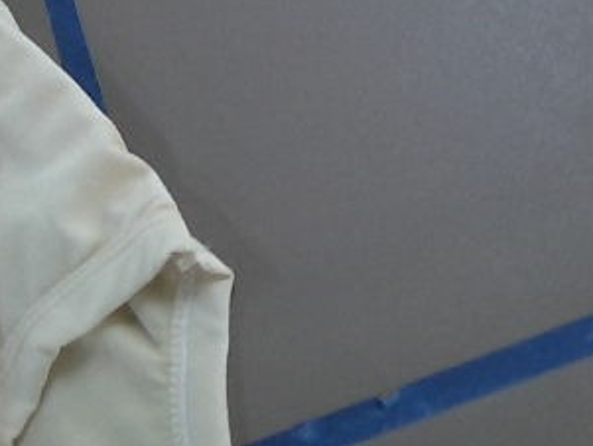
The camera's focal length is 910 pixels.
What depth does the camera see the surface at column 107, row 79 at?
Approx. 29 cm.
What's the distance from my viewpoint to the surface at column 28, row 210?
Approx. 28 cm.
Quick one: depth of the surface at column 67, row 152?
Approx. 28 cm.
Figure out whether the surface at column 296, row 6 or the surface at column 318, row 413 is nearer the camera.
The surface at column 318, row 413.
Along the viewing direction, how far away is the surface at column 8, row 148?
Approx. 29 cm.
